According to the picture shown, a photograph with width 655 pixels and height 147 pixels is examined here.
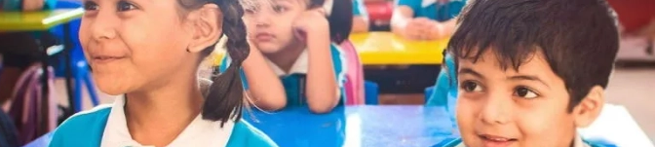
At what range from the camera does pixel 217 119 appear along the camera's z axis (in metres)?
1.06

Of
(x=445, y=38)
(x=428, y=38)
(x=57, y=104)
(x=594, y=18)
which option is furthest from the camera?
(x=57, y=104)

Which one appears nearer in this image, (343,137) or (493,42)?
(493,42)

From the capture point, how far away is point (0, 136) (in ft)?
6.78

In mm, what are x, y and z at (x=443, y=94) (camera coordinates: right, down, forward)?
(191, 36, 1455)

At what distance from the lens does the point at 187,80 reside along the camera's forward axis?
3.43 ft

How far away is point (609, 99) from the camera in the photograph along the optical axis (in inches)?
46.9

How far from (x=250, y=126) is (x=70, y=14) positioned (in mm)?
487

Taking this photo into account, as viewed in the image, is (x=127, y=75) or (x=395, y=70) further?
(x=395, y=70)

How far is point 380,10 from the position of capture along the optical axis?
2.24 meters

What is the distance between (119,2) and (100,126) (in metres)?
0.17

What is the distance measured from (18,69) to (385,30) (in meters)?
1.15

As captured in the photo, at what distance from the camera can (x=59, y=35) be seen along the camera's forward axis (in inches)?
66.6

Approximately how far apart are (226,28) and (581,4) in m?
0.41

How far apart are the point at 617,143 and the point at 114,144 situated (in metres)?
0.74

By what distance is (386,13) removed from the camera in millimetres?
2107

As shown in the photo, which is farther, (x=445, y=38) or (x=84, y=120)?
(x=445, y=38)

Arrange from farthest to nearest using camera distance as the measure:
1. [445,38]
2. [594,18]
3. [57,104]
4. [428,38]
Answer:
[57,104] → [428,38] → [445,38] → [594,18]

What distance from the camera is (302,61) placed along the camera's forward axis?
1.51 m

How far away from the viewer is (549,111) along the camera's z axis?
98 cm

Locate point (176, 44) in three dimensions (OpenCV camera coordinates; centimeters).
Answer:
(-17, -3, 102)

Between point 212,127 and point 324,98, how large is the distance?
504mm

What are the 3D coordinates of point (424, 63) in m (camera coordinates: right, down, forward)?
(0.18, -0.02, 1.67)
